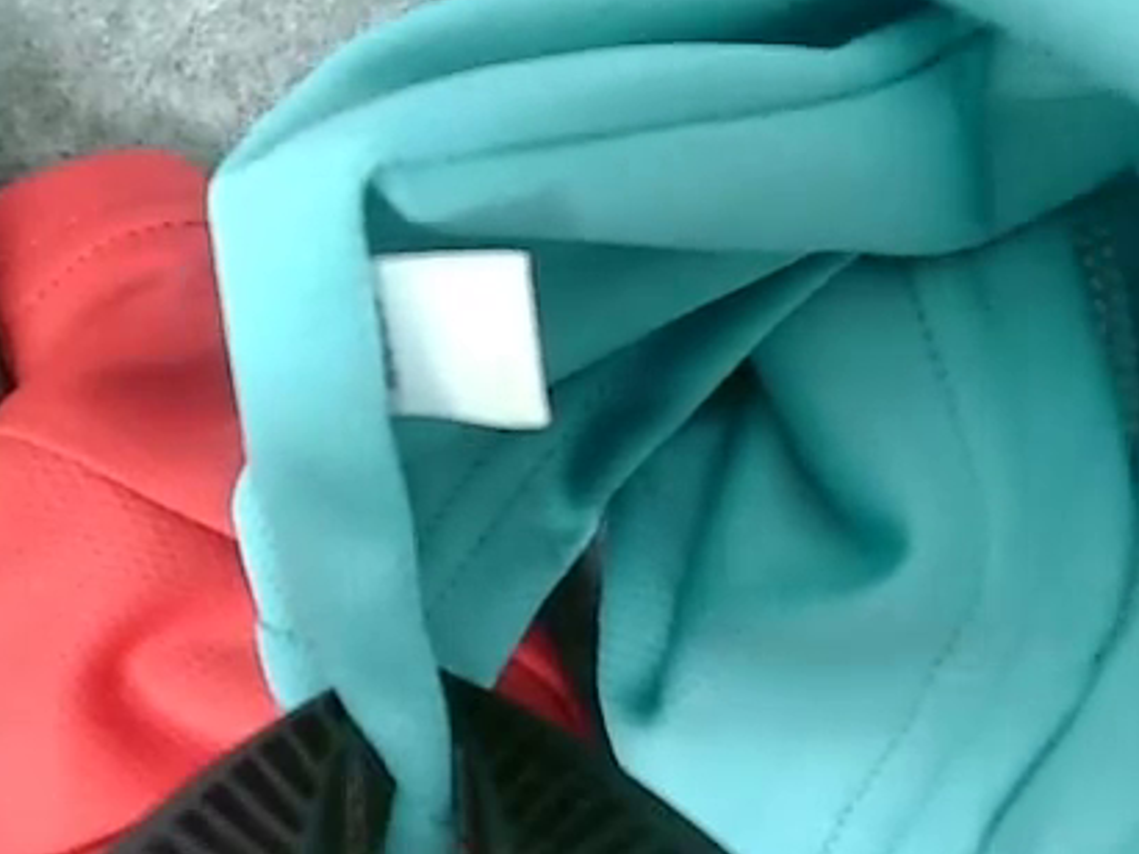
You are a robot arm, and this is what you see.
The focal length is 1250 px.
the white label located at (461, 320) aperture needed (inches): 0.5
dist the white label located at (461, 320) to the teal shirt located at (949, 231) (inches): 2.1
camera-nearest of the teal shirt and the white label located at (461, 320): white label
